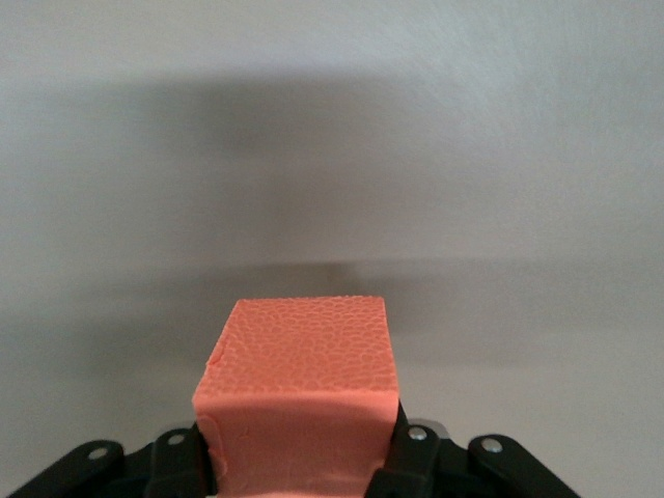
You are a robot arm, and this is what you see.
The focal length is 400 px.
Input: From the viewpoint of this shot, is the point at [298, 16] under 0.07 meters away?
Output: No
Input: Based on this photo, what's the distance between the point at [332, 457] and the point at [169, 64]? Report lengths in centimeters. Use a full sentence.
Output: The Euclidean distance from the point at [332, 457] to the point at [169, 64] measures 17.6 centimeters.
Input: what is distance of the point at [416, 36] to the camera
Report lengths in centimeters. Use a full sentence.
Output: Measured from the camera, the point at [416, 36] is 17.3 centimeters away.
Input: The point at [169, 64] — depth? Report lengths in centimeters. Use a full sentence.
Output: The z-distance from the camera to the point at [169, 64] is 18.2 centimeters.
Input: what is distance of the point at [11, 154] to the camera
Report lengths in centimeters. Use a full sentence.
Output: In camera coordinates, the point at [11, 154] has a depth of 20.0 centimeters.
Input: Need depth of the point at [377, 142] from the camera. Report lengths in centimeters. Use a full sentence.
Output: The camera is separated from the point at [377, 142] by 19.1 centimeters.
